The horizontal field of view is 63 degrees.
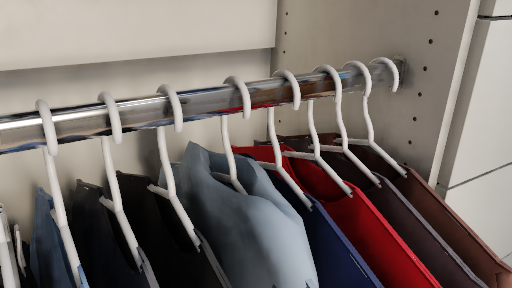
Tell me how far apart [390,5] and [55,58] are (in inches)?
17.29

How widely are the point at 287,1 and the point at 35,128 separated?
19.26 inches

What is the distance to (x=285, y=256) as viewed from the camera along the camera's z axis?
360 mm

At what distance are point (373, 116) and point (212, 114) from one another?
278 mm

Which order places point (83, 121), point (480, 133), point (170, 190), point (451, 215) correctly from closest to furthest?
point (83, 121) < point (170, 190) < point (451, 215) < point (480, 133)

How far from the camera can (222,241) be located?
42.6 centimetres

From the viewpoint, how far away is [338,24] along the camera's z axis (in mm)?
599

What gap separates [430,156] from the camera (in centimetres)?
51.3

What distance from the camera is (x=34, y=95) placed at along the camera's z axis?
56.3 centimetres

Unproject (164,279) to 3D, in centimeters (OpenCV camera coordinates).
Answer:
(-10.0, 14.8, 45.2)

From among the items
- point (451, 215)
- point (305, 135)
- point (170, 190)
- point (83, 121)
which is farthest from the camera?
point (305, 135)

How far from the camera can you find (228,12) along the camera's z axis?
26.12 inches

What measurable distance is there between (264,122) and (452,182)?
0.377 metres

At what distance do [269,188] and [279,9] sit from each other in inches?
15.75

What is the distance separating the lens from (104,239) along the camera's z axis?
435 millimetres

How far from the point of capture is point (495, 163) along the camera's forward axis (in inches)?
22.32

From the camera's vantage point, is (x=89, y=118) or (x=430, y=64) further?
(x=430, y=64)

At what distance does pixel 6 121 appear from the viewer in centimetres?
29.7

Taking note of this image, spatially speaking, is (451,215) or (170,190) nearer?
(170,190)

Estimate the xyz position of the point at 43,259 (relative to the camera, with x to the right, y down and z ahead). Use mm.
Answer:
(-267, 145, 521)

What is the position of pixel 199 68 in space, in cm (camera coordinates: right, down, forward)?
(-9.3, -12.5, 68.5)

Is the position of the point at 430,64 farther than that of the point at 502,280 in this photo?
Yes

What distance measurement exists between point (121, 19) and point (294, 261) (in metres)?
0.415
